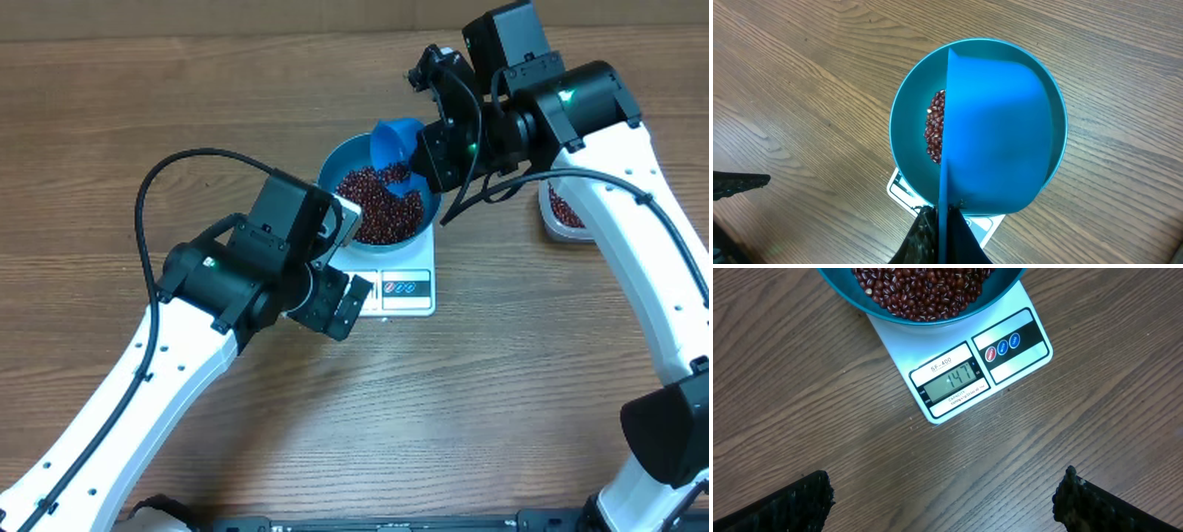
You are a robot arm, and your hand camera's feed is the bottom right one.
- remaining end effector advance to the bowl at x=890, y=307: 0.15 metres
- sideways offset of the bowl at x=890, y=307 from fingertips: 0.05 metres to the left
